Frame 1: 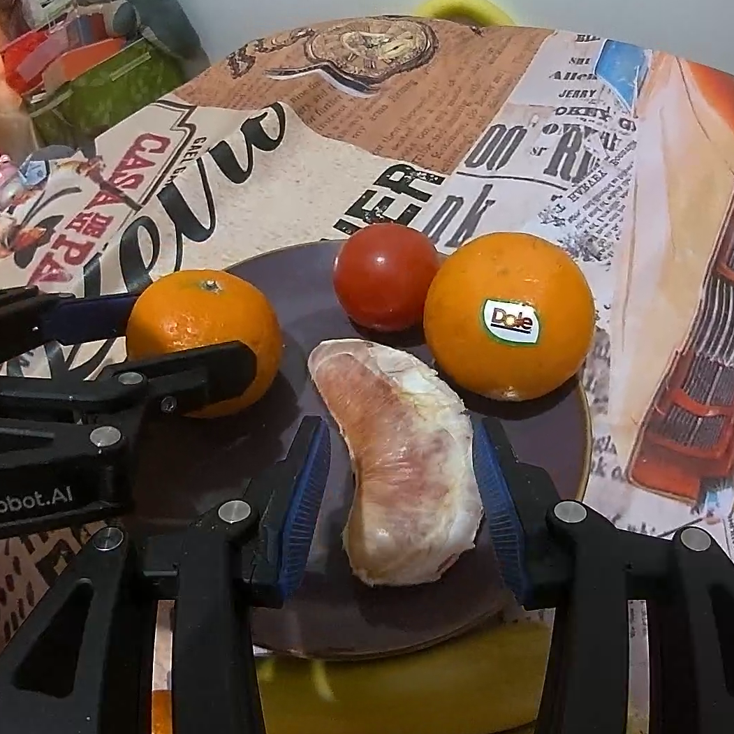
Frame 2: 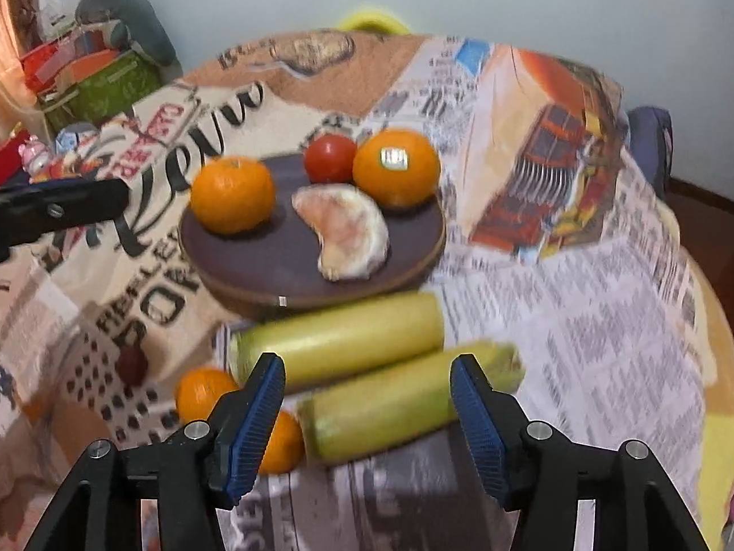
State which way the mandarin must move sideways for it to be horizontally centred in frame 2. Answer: right
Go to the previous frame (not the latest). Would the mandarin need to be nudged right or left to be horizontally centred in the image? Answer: left
